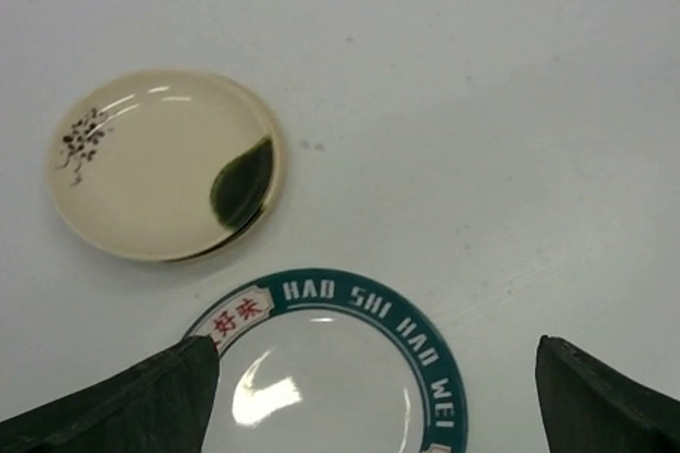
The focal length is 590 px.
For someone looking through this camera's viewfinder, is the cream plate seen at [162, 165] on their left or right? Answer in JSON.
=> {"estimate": "left"}
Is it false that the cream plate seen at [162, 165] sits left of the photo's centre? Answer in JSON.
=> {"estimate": "no"}
